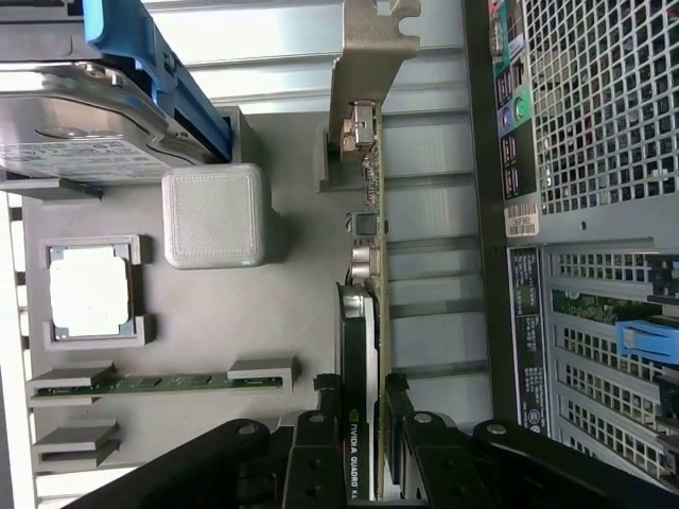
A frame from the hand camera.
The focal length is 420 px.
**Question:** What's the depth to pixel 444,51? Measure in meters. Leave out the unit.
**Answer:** 0.261

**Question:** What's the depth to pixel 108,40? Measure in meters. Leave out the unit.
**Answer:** 0.097

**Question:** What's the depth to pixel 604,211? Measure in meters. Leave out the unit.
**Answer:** 0.160

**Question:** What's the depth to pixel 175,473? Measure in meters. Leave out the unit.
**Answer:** 0.083

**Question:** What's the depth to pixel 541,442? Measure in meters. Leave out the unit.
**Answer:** 0.095

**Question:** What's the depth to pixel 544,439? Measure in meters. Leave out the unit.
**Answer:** 0.096

